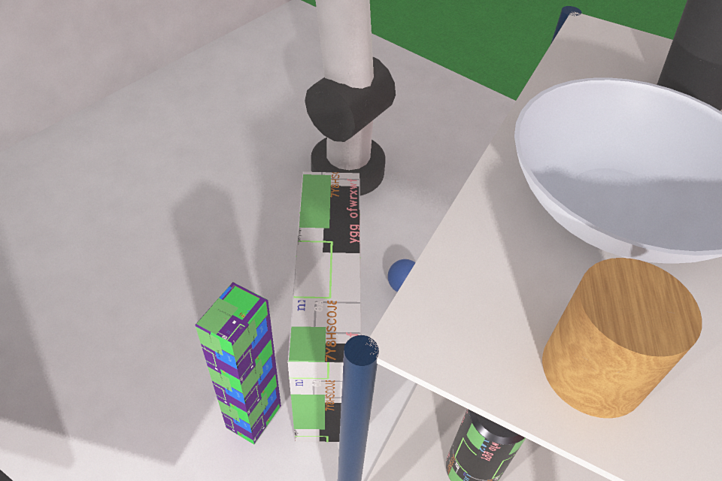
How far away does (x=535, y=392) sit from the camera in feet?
1.012

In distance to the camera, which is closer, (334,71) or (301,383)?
(301,383)

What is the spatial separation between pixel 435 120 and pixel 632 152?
1.851ft

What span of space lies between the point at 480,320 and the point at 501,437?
18.9cm

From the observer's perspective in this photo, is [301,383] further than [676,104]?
Yes

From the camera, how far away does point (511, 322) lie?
0.336 meters

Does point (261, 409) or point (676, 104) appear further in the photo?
point (261, 409)

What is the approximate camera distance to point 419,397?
64.4cm

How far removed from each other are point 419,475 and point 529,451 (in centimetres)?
11.7

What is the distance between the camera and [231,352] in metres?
0.468

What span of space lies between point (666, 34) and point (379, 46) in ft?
7.293

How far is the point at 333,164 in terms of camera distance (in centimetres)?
83.3

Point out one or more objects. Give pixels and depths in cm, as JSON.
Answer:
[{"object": "cylinder", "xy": [620, 337], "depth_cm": 26.0}, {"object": "bowl", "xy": [626, 167], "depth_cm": 42.0}]

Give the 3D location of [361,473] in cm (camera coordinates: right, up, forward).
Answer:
(0.0, -17.5, 44.9)

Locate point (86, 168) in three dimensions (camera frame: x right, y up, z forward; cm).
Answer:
(-39.3, 10.3, 85.7)

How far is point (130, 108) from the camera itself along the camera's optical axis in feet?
3.117

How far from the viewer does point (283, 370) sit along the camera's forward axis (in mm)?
663

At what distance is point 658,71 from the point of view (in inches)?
20.11
